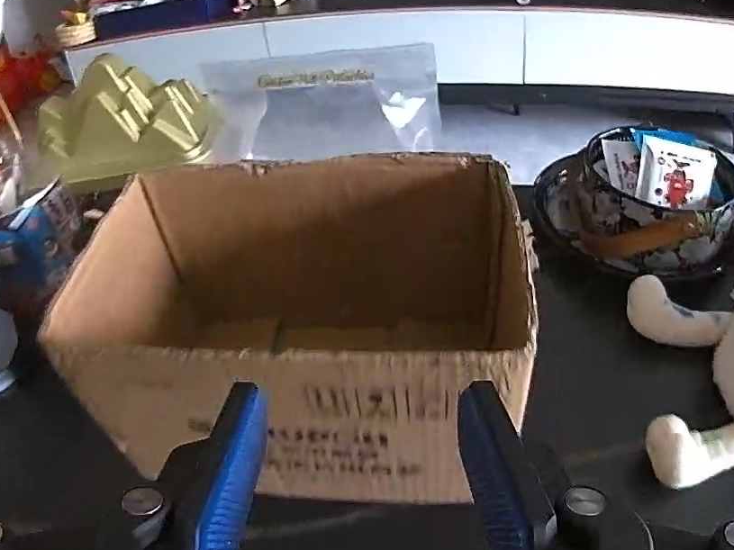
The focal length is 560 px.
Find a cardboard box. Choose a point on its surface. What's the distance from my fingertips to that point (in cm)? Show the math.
Where the fingertips would meet: at (367, 398), depth ≈ 12.9 cm
Cardboard box: at (361, 286), depth ≈ 38.8 cm
Forward = object depth - fingertip depth = 38.8 - 12.9 = 25.9 cm
Right of the fingertips ≈ -0.2 cm
Down from the fingertips ≈ -0.8 cm
Straight-line distance = √(forward² + right² + down²) = √(25.9² + (-0.2)² + (-0.8)²) = 25.9 cm
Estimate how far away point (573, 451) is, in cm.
32.2
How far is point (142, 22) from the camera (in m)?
1.349
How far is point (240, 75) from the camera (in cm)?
45.2
